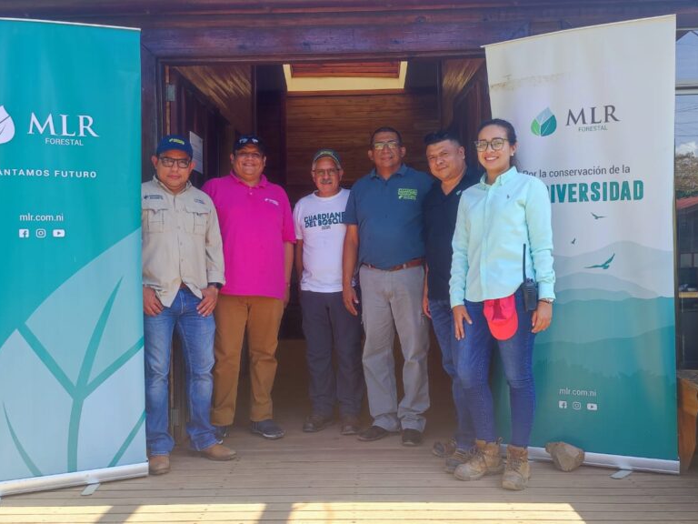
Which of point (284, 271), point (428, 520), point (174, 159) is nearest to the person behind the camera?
point (428, 520)

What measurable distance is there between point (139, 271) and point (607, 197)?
230cm

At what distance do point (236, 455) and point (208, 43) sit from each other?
7.67 feet

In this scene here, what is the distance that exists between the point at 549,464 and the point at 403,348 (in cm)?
98

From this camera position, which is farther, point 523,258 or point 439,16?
point 439,16

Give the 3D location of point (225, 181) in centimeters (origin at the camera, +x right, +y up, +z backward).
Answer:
(-71, 47, -375)

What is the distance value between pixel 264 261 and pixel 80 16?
180 cm

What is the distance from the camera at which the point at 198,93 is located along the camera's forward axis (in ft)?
14.6

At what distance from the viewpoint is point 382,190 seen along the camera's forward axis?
3704 millimetres

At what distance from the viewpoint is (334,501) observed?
9.32 feet

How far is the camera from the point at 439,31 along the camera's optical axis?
3.72m

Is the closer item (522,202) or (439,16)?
(522,202)

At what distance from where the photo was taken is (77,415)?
301 centimetres

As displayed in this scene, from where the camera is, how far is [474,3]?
3.65 m

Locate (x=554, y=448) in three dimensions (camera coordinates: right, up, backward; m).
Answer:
(1.02, -0.92, -3.21)

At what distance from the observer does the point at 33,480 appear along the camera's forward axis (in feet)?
9.62

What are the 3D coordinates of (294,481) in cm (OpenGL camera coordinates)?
(-26, -105, -309)

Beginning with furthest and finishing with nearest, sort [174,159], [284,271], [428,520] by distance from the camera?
1. [284,271]
2. [174,159]
3. [428,520]

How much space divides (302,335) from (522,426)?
4961 mm

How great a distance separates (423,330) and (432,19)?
1.78 m

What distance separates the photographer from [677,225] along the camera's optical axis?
3.86m

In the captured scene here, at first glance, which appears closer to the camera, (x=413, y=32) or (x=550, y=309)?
(x=550, y=309)

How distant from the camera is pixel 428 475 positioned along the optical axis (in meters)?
3.15
